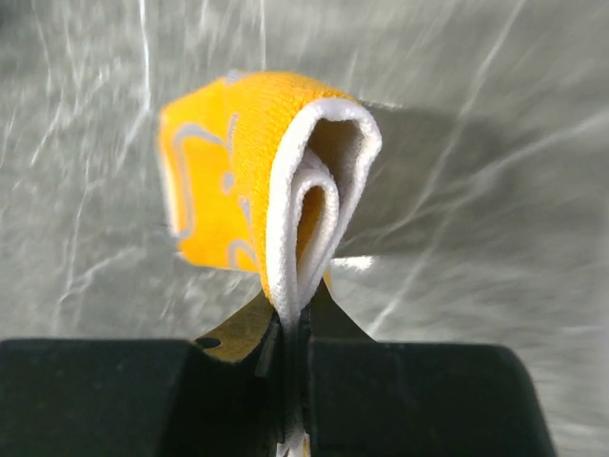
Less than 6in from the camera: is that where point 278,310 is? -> yep
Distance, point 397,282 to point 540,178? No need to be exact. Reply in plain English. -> Best guess: 4in.
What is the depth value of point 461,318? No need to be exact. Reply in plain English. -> Close to 10in.
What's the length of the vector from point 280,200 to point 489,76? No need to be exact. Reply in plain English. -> Roughly 7in in a straight line.
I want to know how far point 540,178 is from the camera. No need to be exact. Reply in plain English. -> I'd estimate 8in.
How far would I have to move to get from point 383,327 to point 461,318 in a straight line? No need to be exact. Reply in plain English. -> Somewhere around 2in.
